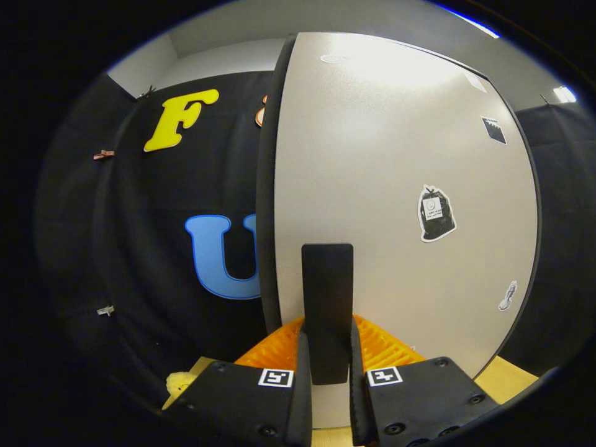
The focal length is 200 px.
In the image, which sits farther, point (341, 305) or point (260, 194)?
point (260, 194)

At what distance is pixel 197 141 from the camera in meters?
0.620

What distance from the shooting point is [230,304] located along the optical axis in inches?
23.17

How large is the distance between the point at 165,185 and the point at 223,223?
28.7 centimetres

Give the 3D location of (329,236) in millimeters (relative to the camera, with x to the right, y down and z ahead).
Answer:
(26, 13, 166)

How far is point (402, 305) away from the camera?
0.538 ft

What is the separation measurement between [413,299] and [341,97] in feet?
0.826

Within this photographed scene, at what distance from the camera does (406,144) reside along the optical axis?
0.167m

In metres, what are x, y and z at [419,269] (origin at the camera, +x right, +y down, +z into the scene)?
(0.114, 0.050, 0.164)

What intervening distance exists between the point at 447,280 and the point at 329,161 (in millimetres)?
182

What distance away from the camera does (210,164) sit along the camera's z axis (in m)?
0.622

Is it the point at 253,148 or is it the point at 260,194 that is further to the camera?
the point at 253,148

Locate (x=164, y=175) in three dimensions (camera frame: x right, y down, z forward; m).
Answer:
(-0.487, -0.199, 0.599)

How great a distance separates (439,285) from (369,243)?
0.325ft

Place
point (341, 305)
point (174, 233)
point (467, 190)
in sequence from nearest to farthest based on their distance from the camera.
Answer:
point (341, 305)
point (467, 190)
point (174, 233)

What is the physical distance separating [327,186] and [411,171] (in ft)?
0.276

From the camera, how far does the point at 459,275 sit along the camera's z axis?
16.1 centimetres

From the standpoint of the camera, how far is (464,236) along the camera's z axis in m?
0.162

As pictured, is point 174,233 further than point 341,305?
Yes

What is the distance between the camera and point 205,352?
21.37 inches

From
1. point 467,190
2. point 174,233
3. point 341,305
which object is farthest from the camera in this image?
point 174,233

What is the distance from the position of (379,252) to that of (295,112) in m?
0.174

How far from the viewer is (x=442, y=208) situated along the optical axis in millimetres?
164
